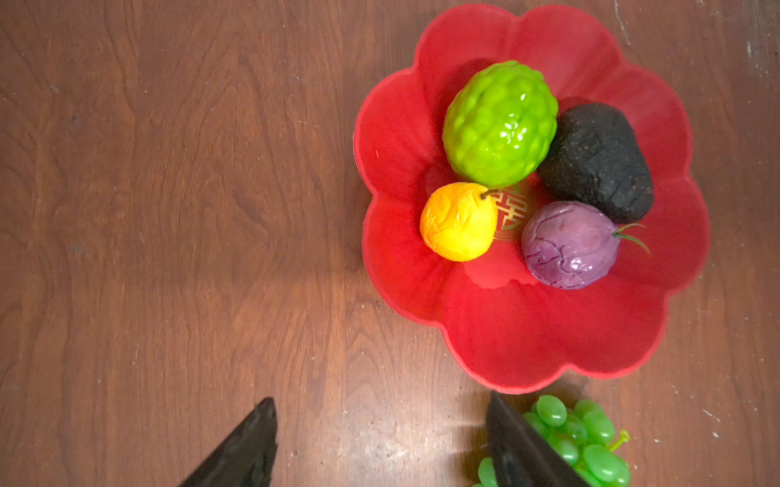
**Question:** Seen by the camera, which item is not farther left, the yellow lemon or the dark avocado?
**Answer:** The dark avocado

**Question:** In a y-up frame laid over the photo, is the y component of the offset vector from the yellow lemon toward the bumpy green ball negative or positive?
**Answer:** Positive

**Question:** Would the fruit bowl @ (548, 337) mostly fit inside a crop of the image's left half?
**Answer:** No

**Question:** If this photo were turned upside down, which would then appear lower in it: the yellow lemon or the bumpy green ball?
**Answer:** The bumpy green ball

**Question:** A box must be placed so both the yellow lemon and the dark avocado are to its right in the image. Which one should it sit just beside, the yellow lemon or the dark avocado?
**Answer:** The yellow lemon

